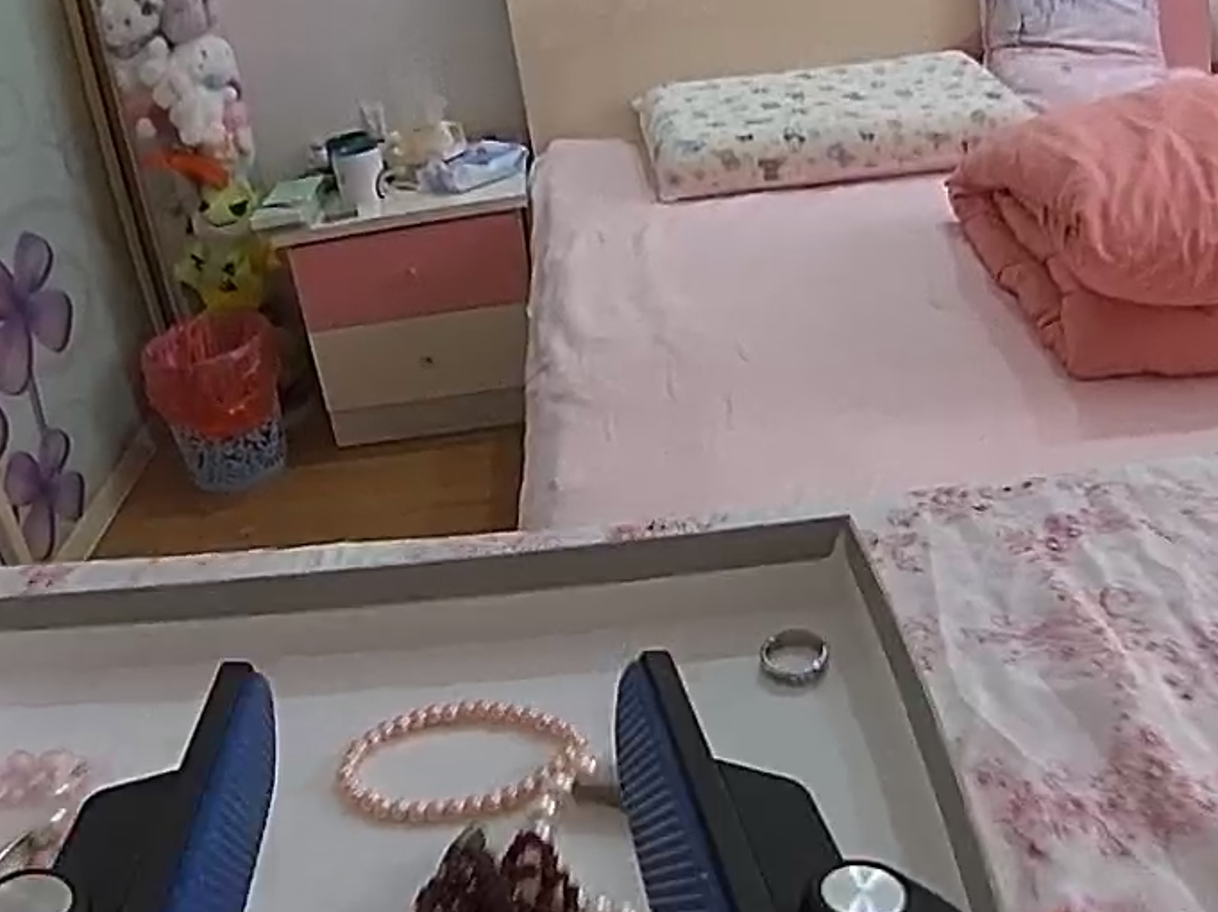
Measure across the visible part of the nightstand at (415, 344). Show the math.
Real size: about 46.8 cm
Opposite edges: (396, 190), (426, 433)
Apparent size = sqrt((426 - 396)^2 + (433 - 190)^2) = 245 px
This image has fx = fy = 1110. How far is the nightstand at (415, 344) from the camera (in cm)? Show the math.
Distance = focal length * real size / apparent size = 1110 * 46.8 / 245 = 212.0 cm
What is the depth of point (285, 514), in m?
1.987
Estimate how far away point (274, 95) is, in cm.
223.5
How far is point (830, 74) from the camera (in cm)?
189.8
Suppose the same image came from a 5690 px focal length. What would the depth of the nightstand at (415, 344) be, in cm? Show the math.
Distance = focal length * real size / apparent size = 5690 * 46.8 / 245 = 1086.9 cm
